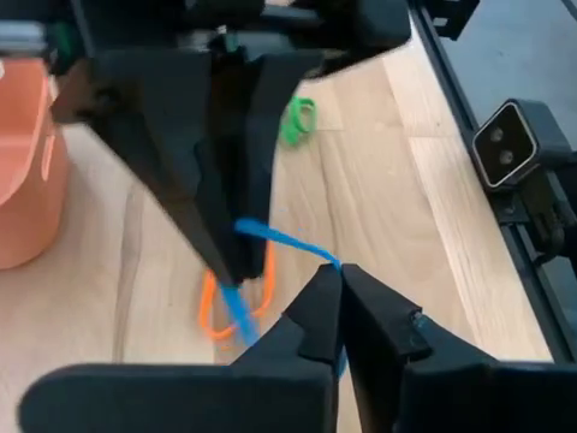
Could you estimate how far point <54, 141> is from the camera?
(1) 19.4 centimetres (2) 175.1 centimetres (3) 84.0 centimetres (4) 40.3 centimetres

(1) 19.4 centimetres

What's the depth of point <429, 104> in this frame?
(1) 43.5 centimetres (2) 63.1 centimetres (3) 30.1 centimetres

(3) 30.1 centimetres

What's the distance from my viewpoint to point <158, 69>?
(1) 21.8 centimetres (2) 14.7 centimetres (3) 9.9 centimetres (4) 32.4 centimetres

(3) 9.9 centimetres

